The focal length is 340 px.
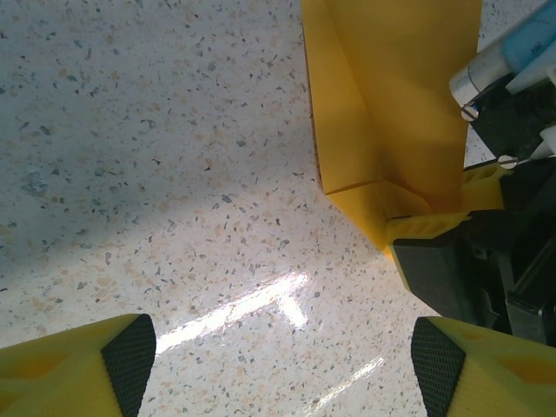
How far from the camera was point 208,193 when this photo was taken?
0.496 feet

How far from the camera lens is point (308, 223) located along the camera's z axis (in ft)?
0.585

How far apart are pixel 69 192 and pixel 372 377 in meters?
0.197

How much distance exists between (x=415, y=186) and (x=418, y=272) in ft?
0.175

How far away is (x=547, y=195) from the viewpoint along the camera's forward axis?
12.8 centimetres

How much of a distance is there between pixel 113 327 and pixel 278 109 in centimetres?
12.1

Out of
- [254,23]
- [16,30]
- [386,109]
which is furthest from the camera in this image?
[386,109]

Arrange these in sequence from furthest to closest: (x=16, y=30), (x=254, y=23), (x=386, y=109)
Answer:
(x=386, y=109) > (x=254, y=23) > (x=16, y=30)

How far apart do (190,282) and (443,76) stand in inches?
5.66

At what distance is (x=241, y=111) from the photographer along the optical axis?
155mm

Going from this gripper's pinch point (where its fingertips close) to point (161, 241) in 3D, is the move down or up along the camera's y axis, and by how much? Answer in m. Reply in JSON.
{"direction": "up", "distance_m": 0.020}

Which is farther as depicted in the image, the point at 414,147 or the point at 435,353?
the point at 414,147

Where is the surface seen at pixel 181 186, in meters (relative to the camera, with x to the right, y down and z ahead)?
(-0.041, -0.009, 0.145)

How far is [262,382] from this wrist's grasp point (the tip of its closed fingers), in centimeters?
9.7

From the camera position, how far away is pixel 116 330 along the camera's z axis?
78mm

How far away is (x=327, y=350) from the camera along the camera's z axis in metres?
0.192

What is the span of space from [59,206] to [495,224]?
0.165 metres

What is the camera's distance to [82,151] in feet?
0.414

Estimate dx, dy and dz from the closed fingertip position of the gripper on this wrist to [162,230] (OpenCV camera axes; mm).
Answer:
(-50, -25, 50)

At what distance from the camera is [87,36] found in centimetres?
12.4

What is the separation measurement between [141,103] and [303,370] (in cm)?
15.6

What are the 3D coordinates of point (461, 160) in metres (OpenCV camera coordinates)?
(0.091, -0.024, 0.166)

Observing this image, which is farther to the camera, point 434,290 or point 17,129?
point 434,290

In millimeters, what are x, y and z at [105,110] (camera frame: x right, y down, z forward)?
(-66, -37, 129)

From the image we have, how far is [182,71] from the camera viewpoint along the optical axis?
0.141 meters

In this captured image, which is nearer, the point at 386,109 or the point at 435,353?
the point at 435,353

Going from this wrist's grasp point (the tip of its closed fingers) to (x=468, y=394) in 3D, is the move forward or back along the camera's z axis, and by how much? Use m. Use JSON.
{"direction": "back", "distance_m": 0.026}
